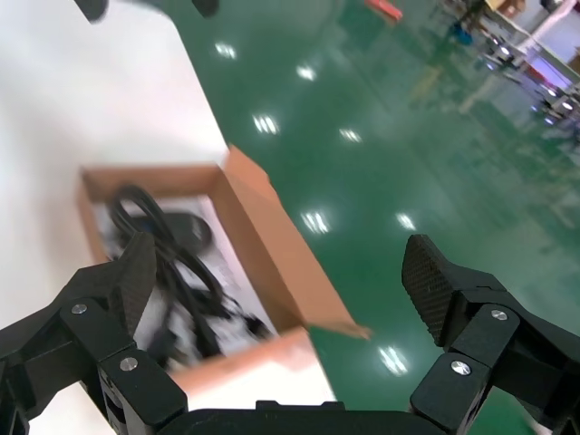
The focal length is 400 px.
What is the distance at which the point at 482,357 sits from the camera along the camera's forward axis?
89 millimetres

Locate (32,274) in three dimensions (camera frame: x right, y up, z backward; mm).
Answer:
(-249, -55, -360)

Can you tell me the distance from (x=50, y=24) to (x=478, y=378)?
28.57 inches

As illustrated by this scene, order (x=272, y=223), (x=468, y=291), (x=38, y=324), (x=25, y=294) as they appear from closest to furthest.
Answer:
(x=38, y=324), (x=468, y=291), (x=25, y=294), (x=272, y=223)

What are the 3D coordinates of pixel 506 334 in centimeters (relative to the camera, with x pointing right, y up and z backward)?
(5.1, -2.8, -9.7)

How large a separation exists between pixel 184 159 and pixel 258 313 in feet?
0.785

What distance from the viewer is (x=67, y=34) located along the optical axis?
22.96 inches

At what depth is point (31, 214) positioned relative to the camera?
0.391 metres

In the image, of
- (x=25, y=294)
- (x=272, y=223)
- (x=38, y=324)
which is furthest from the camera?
(x=272, y=223)

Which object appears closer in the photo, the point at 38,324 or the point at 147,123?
the point at 38,324

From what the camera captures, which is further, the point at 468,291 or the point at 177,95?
the point at 177,95

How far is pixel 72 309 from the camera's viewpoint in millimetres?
94

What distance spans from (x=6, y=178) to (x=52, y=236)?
0.085 meters

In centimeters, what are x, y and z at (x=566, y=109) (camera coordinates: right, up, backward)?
(276.3, 108.5, -418.0)

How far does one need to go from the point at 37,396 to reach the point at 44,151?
43.6 centimetres

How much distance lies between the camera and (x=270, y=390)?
402 millimetres

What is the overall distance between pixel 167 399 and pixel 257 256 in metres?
0.392

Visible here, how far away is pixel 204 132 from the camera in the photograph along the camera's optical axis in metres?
0.595

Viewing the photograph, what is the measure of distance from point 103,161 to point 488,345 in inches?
18.89

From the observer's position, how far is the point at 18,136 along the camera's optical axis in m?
0.437

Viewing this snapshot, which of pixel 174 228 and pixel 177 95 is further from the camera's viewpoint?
pixel 177 95

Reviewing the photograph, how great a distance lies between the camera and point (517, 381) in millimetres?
102

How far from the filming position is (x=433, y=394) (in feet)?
0.254
